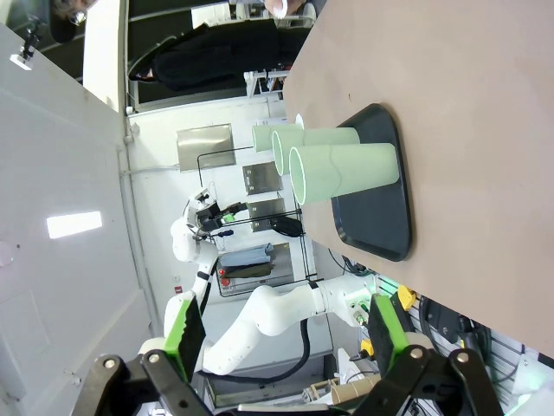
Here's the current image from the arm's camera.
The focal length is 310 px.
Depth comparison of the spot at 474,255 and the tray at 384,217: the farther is the tray at 384,217.
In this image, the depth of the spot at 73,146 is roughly 2.6 m.
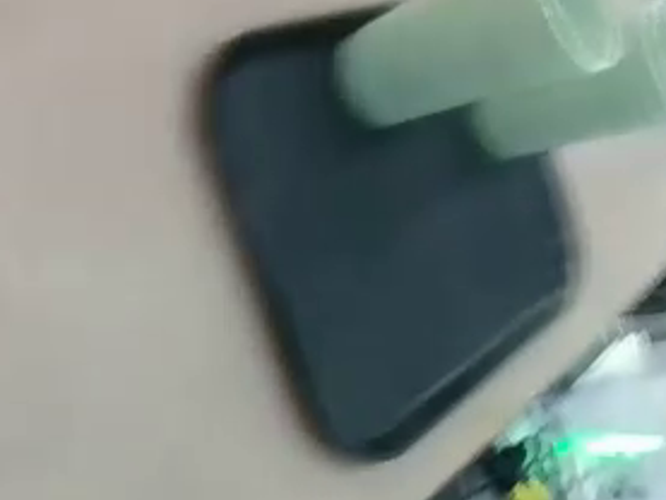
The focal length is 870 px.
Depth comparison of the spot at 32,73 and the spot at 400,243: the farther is the spot at 400,243.
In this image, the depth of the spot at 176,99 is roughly 0.5 m.
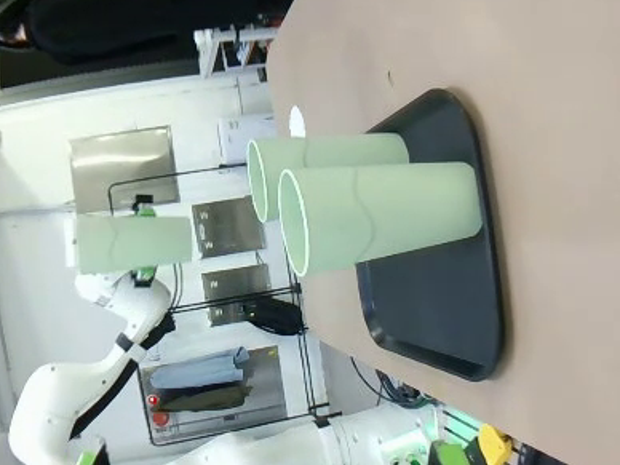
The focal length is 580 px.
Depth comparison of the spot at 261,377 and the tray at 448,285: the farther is the spot at 261,377.
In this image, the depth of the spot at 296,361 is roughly 4.4 m.
